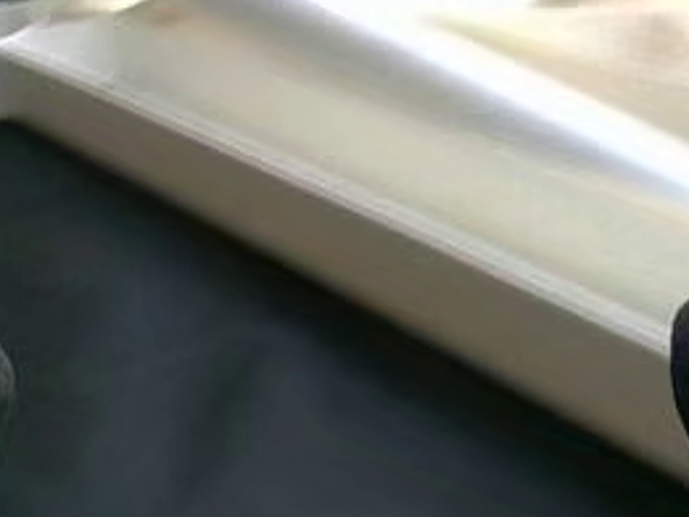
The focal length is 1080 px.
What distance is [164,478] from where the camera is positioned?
0.23m

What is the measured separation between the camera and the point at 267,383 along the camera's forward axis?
9.95 inches

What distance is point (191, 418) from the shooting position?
0.25m

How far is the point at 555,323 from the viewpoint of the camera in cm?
21.1

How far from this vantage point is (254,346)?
26.2 cm

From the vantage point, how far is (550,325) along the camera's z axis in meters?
0.21

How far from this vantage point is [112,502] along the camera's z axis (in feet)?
0.75

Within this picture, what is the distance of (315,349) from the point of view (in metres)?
0.26
